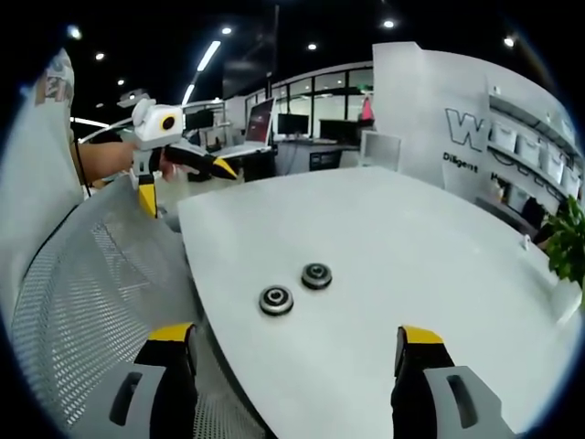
[request] Give me the range from the camera to the spot at pixel (345, 286).
1: 11 inches
2: 2 inches
3: 5 inches
[reply] 1: 11 inches
[request] How far does the camera sit from the spot at pixel (392, 87)?
1: 334 inches
2: 64 inches
3: 193 inches
4: 111 inches
[reply] 2: 64 inches
[request] Estimate the distance that separates the spot at pixel (460, 209) and the spot at pixel (198, 121).
1: 148 inches
2: 88 inches
[reply] 1: 148 inches
[request] Tell me the distance between the camera and the spot at pixel (460, 209).
1: 34 inches
2: 23 inches
3: 49 inches
[reply] 2: 23 inches
[request] what is the distance from camera to the spot at pixel (396, 183) minus the distance to the spot at pixel (287, 185)
1: 5 inches
2: 9 inches
3: 17 inches
4: 31 inches
[reply] 1: 5 inches
[request] Report the depth value at the spot at pixel (198, 121).
1: 40 inches
2: 24 inches
3: 65 inches
4: 108 inches
[reply] 4: 108 inches
[request] So how far away from us is the spot at pixel (390, 157) in this picture?
1: 64 inches
2: 45 inches
3: 22 inches
4: 31 inches
[reply] 1: 64 inches
[request] The spot at pixel (345, 286) to the spot at pixel (396, 183), how far?
1: 138 inches
2: 82 inches
3: 49 inches
4: 29 inches
[reply] 4: 29 inches
